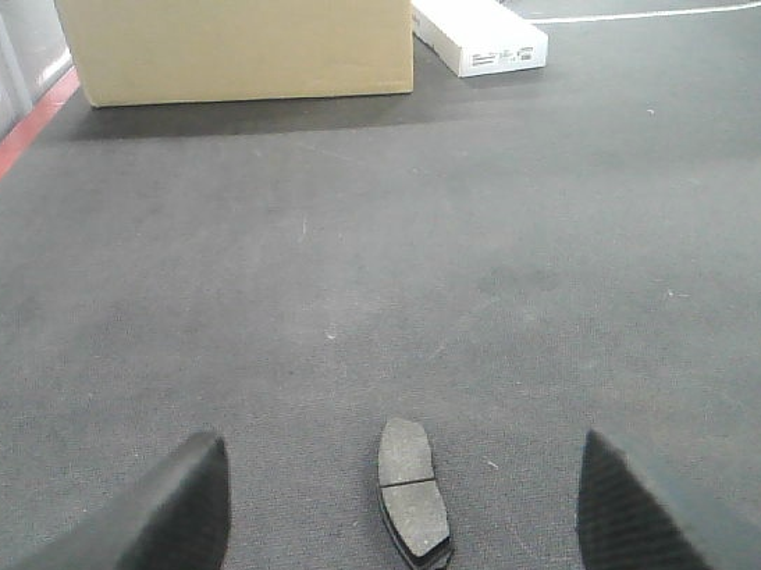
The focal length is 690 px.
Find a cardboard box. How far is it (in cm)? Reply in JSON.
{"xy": [141, 52], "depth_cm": 91.4}
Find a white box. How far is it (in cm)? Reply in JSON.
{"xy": [477, 35], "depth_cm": 103.0}
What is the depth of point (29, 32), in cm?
102.8
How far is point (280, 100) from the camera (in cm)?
96.7
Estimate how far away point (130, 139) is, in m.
0.86
